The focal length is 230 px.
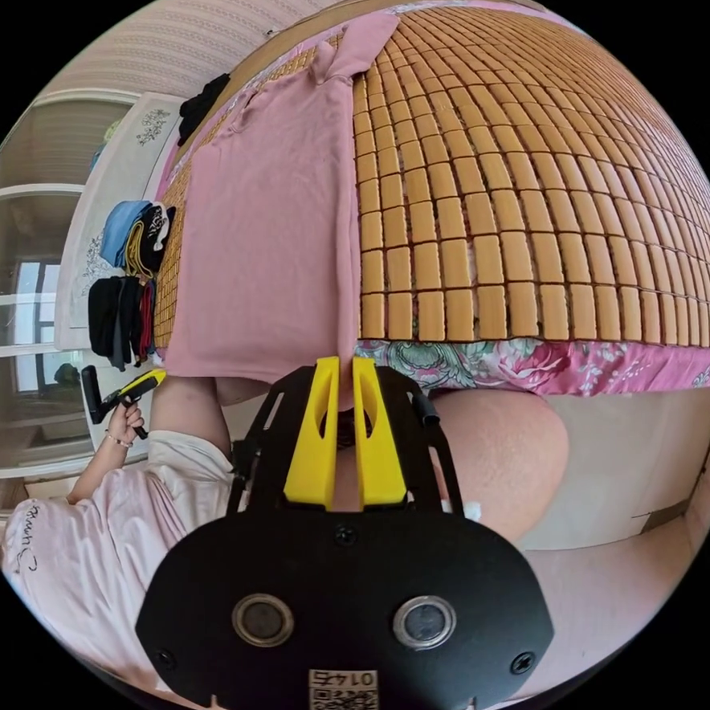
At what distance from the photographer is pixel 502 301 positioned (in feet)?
0.454

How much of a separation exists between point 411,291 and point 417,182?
10.0 centimetres

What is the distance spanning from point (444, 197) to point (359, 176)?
0.306ft

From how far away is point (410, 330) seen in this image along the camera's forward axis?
0.175 meters

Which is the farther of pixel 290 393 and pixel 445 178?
pixel 445 178

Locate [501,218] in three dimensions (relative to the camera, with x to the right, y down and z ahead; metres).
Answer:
(0.111, -0.103, 0.132)

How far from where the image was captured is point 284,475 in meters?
0.062

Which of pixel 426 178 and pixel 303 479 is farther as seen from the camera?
pixel 426 178

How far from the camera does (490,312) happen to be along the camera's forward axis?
144 millimetres

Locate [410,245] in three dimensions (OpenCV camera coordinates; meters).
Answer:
(0.046, -0.090, 0.171)

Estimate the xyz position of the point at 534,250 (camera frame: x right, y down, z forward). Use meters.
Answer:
(0.130, -0.076, 0.123)

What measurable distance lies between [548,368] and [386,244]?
16.3cm

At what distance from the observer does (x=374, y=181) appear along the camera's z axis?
180 mm

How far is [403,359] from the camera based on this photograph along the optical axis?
7.56 inches

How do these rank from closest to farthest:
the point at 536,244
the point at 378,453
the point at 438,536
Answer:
the point at 438,536 < the point at 378,453 < the point at 536,244

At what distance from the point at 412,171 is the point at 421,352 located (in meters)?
0.163

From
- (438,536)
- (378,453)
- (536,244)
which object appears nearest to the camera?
(438,536)

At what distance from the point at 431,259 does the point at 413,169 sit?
3.66 inches

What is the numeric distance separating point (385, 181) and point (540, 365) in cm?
20.3

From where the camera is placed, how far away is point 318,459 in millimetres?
67

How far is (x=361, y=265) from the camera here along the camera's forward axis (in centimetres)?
19.8

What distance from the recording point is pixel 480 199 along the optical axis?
0.137 meters

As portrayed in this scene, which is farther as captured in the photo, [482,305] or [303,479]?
[482,305]
